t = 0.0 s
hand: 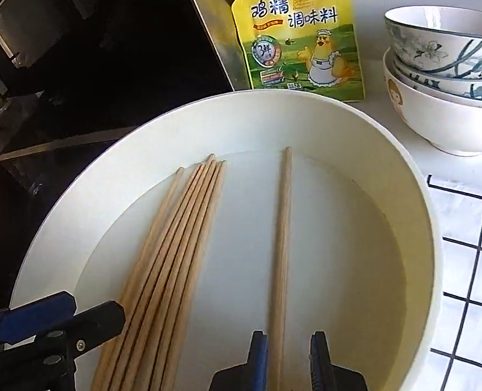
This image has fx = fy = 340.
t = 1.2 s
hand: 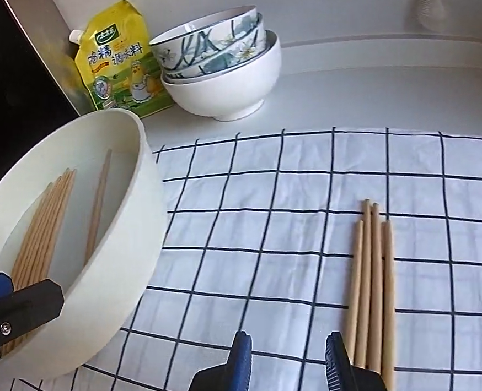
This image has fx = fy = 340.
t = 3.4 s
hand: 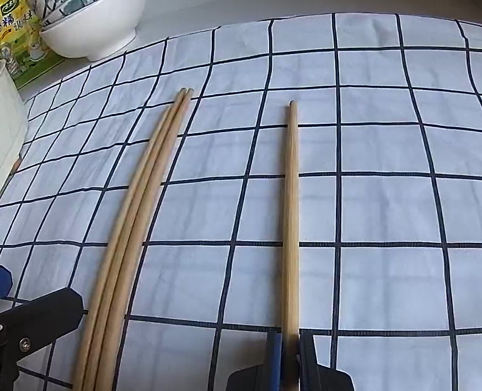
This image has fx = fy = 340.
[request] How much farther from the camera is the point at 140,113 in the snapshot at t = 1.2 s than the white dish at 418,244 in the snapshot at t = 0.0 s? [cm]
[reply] 32.5 cm
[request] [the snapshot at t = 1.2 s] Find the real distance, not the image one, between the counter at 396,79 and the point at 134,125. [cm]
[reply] Approximately 30.0 cm
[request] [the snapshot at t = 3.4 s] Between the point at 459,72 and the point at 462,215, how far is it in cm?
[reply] Approximately 12.5 cm
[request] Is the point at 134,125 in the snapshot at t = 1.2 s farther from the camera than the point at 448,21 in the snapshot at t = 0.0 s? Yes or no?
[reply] Yes
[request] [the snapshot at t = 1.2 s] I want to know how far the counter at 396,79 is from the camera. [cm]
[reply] Approximately 36.8 cm
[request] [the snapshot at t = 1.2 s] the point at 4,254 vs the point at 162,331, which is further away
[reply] The point at 4,254
